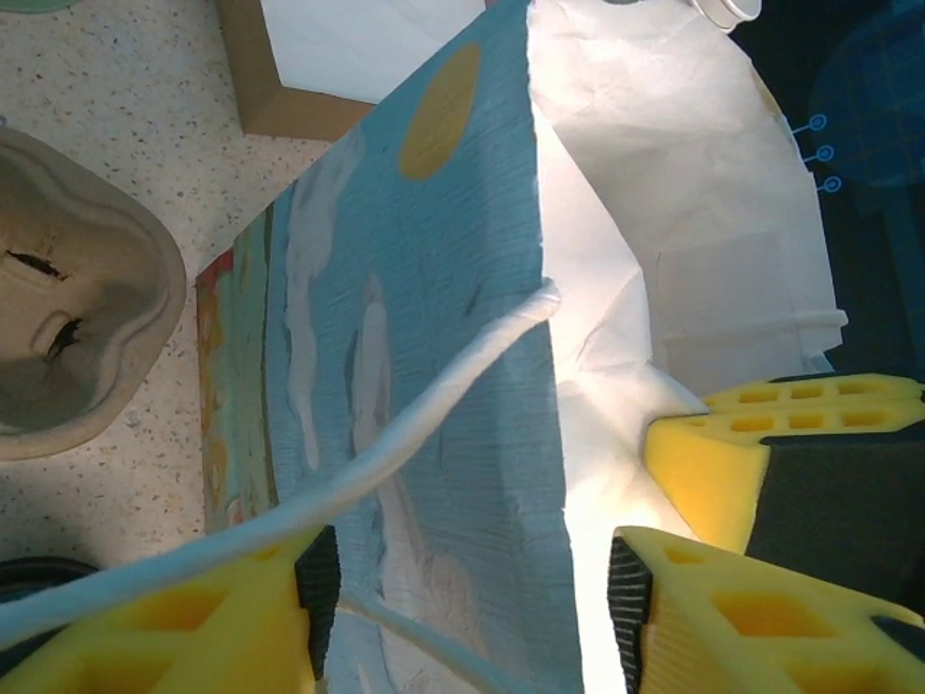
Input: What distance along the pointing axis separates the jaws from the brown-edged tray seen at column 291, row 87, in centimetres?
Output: 26.0 cm.
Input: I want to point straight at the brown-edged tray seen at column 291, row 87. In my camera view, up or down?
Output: Up.
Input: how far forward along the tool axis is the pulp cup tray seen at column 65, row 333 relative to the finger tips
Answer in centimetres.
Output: 13.6 cm.
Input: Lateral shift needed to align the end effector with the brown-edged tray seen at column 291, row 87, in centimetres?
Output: 9.8 cm left.
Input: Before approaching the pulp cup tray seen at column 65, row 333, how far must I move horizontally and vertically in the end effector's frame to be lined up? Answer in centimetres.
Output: 16.7 cm left; 2.7 cm down.
